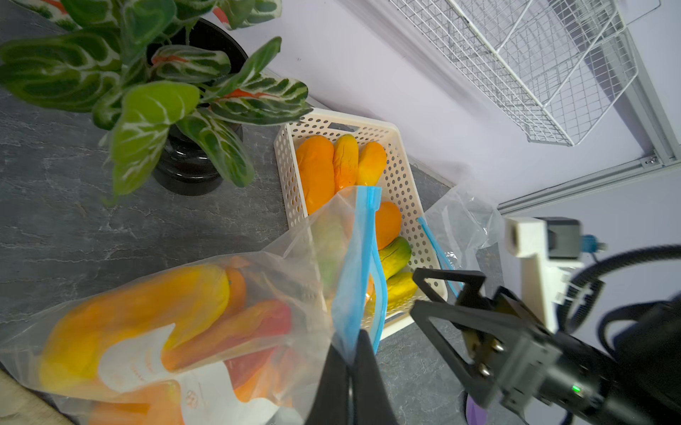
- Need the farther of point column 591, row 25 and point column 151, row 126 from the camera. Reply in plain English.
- Point column 591, row 25 is farther.
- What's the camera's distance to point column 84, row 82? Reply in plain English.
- About 12.4 cm.
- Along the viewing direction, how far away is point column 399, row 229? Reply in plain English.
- Depth: 47.5 cm.
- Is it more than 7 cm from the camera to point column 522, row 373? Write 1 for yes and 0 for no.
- 1
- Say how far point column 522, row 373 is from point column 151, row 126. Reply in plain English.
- The distance is about 26.0 cm.
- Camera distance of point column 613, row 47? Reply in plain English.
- It's 36.2 cm away.
